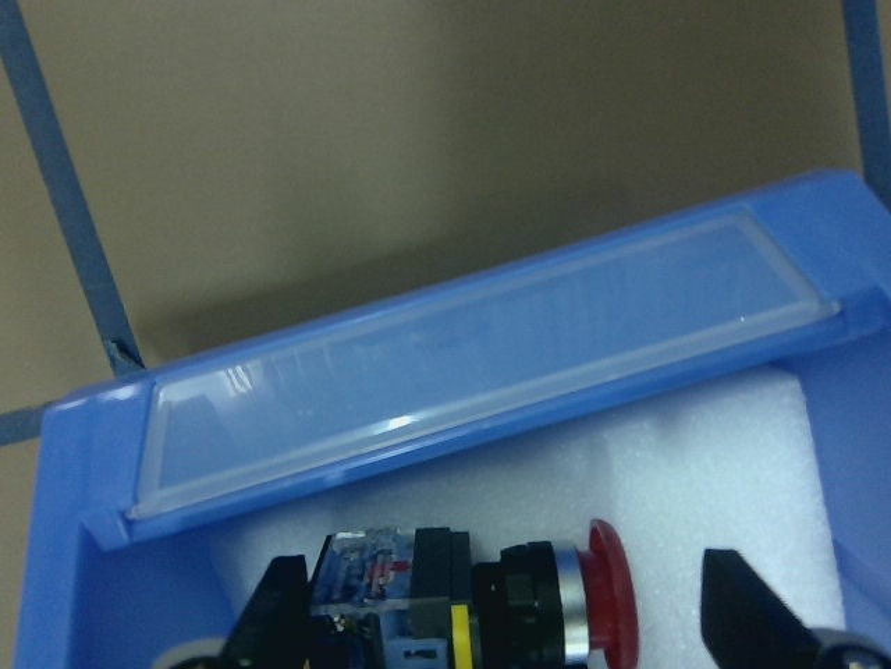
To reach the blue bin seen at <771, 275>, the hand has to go right.
